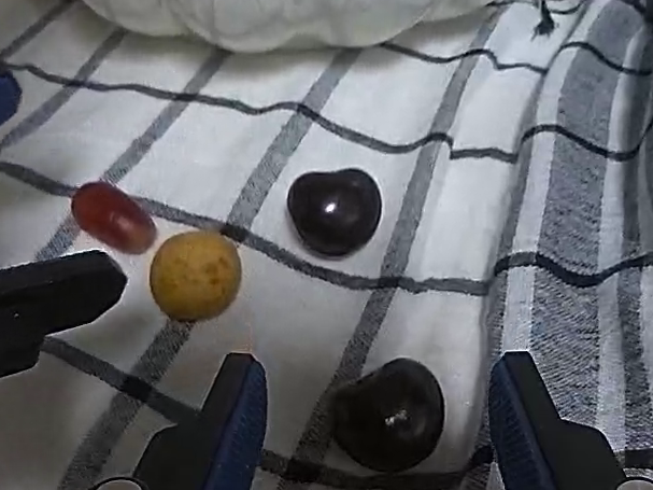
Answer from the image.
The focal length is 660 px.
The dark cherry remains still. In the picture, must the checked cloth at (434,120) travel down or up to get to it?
Down.
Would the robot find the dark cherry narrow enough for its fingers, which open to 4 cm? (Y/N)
Y.
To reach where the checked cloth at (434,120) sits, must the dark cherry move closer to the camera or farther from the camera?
Farther.
